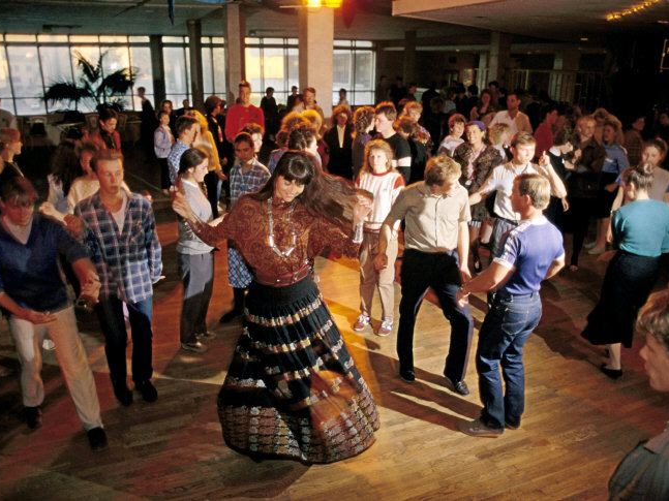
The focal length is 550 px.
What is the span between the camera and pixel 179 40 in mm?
22256

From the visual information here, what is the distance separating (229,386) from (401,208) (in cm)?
162

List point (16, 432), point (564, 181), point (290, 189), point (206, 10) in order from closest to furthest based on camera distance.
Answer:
point (290, 189), point (16, 432), point (564, 181), point (206, 10)

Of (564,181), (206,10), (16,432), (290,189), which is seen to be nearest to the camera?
(290,189)

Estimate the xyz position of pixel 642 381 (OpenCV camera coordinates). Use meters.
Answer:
(2.25, 0.96, 4.04)

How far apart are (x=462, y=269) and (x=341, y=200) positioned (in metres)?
1.13

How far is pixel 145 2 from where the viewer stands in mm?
11793

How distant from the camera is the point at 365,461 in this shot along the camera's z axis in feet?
10.4

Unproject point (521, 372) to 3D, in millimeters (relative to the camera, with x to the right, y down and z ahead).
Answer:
(1111, 724, 3288)

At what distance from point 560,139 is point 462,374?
337cm

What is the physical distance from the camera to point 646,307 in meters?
1.62

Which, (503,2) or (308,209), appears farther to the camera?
(503,2)

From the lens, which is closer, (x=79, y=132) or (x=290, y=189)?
(x=290, y=189)

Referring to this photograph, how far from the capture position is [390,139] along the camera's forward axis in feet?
18.6

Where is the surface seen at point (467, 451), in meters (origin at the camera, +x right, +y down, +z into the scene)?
(0.79, 1.19, 3.27)

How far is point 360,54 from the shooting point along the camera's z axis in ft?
86.8

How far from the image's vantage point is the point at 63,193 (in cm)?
438

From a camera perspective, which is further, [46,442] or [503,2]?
[503,2]

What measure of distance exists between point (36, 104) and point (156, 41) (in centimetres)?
499

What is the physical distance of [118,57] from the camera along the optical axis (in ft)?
69.7

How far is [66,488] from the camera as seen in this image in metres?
2.95

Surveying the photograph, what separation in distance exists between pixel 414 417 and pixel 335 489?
2.72 ft

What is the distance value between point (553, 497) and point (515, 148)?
262 cm
